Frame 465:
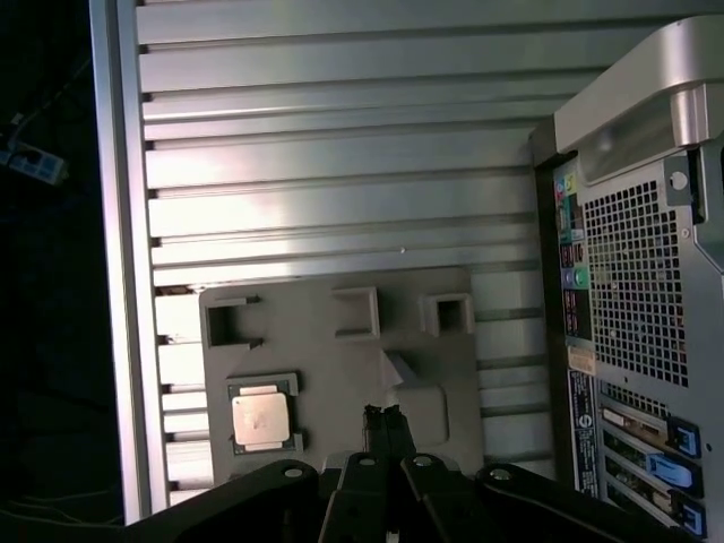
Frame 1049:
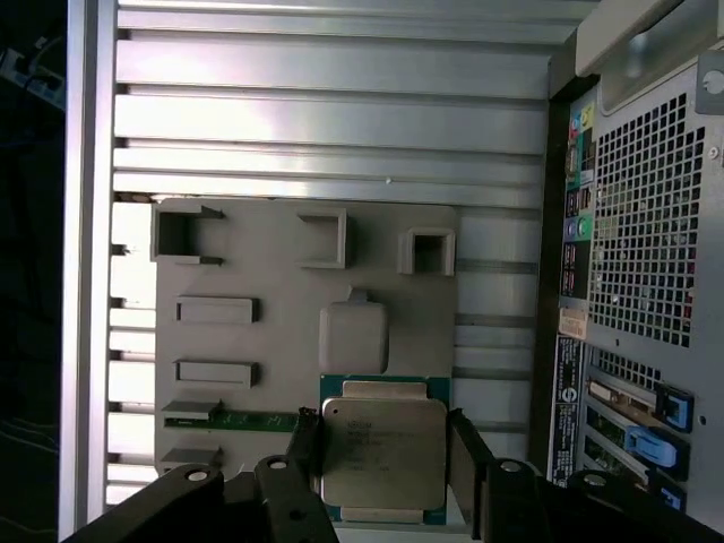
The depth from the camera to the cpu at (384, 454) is 15.2 cm.
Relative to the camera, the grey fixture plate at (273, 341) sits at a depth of 32.6 cm.
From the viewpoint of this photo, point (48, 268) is 116.1 cm away.
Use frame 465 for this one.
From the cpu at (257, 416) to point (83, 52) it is 128.1 cm.
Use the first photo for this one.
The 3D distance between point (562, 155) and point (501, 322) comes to 13.7 cm.
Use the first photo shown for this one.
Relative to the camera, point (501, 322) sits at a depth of 36.9 cm.
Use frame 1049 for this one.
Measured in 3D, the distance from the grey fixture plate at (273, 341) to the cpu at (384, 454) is 18.9 cm.
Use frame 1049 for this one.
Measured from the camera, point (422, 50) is 32.2 cm away.
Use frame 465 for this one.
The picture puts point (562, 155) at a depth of 32.1 cm.
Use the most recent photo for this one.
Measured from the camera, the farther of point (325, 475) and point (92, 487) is point (92, 487).
